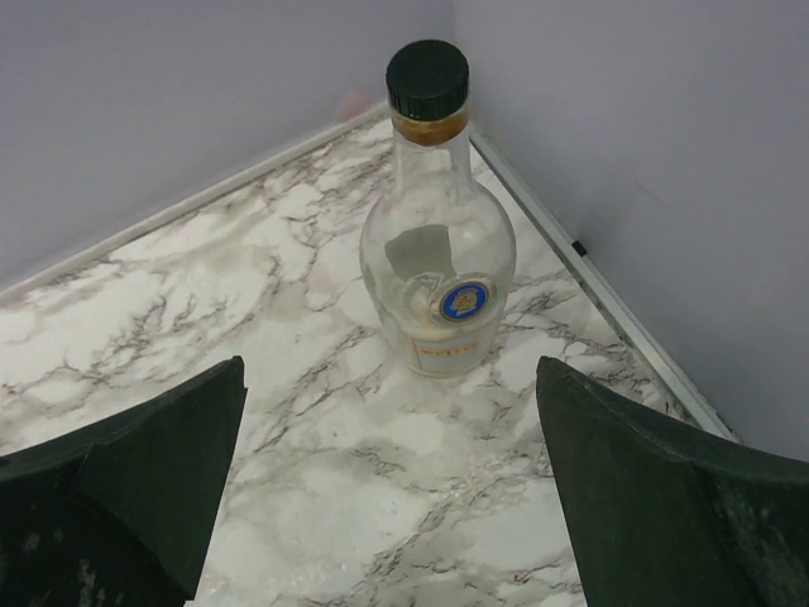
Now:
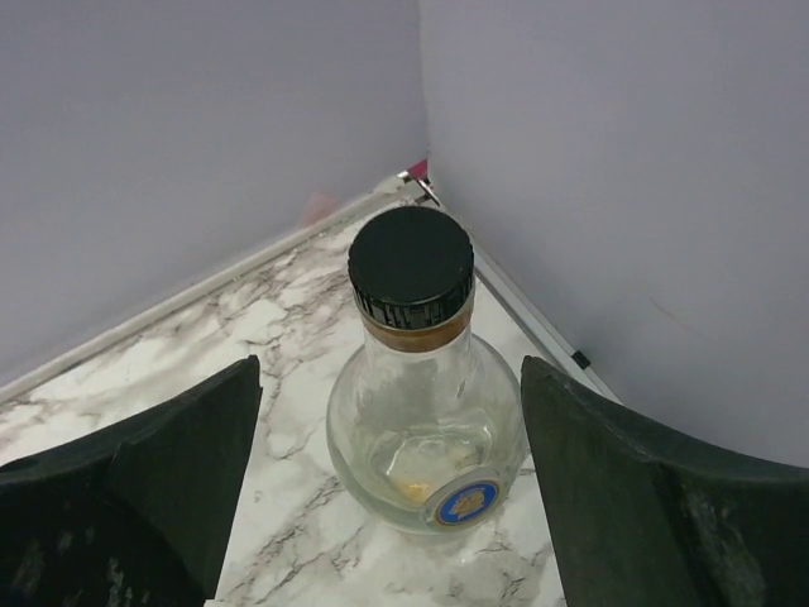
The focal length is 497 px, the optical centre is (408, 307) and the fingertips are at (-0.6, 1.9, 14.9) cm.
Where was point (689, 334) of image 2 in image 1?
[664, 212]
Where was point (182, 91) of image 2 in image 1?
out of view
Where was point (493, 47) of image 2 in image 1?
out of view
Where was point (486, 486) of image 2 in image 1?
[478, 288]
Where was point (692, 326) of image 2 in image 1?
[666, 205]
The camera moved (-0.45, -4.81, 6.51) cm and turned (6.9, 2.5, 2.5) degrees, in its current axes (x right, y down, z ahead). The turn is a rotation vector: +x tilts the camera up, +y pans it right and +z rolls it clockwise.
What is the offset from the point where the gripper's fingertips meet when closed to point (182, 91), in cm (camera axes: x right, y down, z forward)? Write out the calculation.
In image 1: out of view, so can't triangulate
Depth ≈ 30.6 cm
Right of the camera ≈ -14.1 cm
Down from the camera ≈ -13.4 cm
Offset = (right, down, depth) − fingertips = (-14.1, -13.4, 30.6) − (-0.6, 1.9, 14.9) = (-13.5, -15.3, 15.7) cm
If I closed now, would that point be between the fingertips? no
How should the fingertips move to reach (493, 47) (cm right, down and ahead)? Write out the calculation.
In image 1: out of view, so can't triangulate
Depth ≈ 30.7 cm
Right of the camera = (x − centre x) × depth ÷ focal length = (493 − 408) × 30.7 ÷ 497 = 5.3 cm
Down from the camera = (y − centre y) × depth ÷ focal length = (47 − 307) × 30.7 ÷ 497 = -16.1 cm
Offset = (right, down, depth) − fingertips = (5.3, -16.1, 30.7) − (-0.6, 1.9, 14.9) = (5.9, -18.0, 15.8) cm
If I closed now, would that point be between the fingertips? no
